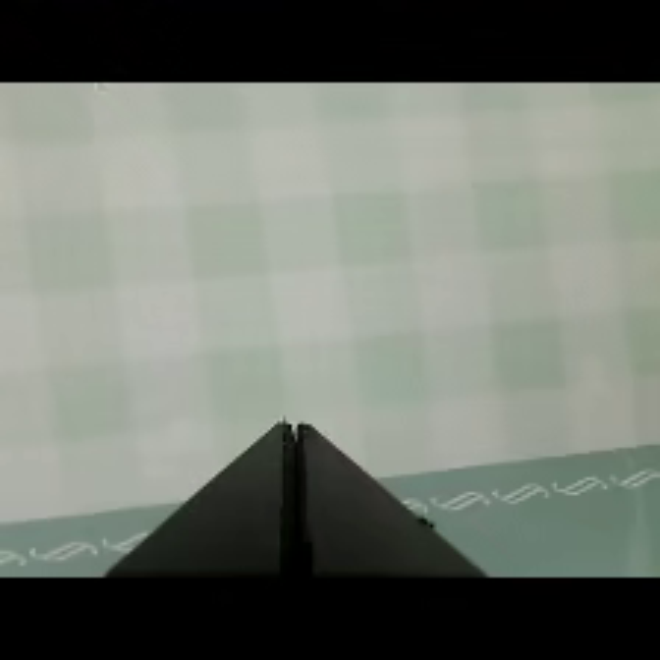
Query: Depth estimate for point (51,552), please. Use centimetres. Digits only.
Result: 35.5
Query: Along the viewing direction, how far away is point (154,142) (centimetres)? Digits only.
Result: 35.8
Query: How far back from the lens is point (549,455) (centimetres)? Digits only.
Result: 38.7
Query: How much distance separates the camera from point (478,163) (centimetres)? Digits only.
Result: 38.0
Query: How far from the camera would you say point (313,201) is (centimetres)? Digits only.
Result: 36.9
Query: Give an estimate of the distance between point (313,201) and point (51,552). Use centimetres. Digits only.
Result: 22.2
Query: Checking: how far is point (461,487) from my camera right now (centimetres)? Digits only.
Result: 38.1
